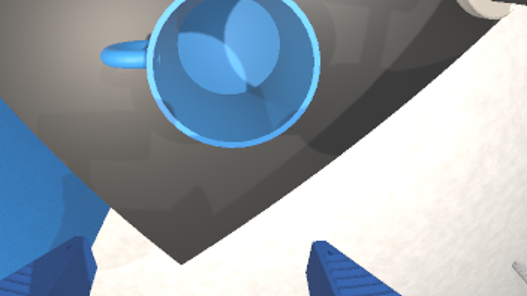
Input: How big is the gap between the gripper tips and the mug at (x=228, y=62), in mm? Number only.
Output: 169
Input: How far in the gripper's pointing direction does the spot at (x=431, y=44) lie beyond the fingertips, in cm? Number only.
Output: 17.4
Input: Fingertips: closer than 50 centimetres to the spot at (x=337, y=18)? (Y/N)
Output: Y.
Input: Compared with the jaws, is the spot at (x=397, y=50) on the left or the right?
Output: right
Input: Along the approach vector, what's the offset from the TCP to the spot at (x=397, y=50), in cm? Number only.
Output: 17.3
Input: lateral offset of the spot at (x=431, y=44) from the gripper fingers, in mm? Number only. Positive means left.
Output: -187
